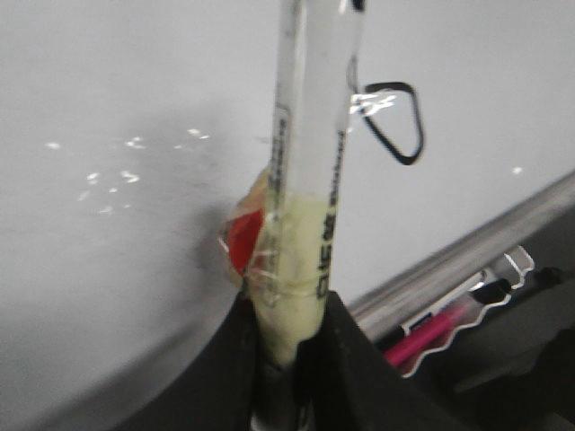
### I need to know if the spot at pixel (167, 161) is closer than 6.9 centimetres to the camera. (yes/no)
no

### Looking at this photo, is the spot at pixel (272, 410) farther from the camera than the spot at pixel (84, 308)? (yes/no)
no

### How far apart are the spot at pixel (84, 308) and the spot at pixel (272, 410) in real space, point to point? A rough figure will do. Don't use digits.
six centimetres

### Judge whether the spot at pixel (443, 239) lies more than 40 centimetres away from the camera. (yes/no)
no

